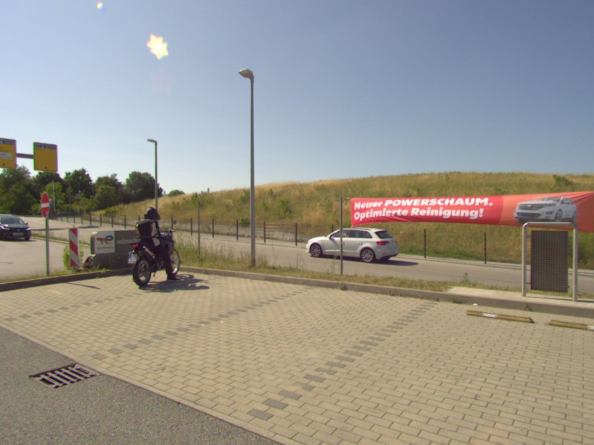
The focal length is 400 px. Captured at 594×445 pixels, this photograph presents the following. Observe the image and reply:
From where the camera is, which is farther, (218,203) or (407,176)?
(407,176)

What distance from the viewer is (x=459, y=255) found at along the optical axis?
22442 mm

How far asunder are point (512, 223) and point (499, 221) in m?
0.23

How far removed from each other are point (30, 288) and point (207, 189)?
1906 inches

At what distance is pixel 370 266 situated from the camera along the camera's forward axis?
16074 mm

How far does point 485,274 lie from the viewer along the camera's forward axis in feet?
47.4

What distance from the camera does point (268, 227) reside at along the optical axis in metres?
36.7

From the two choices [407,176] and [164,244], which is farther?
[407,176]

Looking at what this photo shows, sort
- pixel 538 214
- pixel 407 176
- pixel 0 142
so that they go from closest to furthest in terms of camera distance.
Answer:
pixel 538 214
pixel 0 142
pixel 407 176

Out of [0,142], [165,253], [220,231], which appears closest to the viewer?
[165,253]

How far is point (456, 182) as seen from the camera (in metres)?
39.2

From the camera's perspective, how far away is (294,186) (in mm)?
48320

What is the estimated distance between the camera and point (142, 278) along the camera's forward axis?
8738mm

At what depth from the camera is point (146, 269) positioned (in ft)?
27.8

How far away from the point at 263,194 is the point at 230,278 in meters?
40.0

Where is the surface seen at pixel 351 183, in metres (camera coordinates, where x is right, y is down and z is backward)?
(6.17, -4.32, -45.97)

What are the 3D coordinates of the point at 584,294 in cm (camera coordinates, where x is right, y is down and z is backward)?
(453, 111, -663)

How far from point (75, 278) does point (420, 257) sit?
14.6 meters

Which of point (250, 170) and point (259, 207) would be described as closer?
point (250, 170)

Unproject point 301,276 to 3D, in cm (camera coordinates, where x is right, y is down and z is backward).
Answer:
(8, 116, -888)

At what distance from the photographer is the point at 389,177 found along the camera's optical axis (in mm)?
51194

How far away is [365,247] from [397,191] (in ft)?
79.1

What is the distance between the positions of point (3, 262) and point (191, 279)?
10.2m
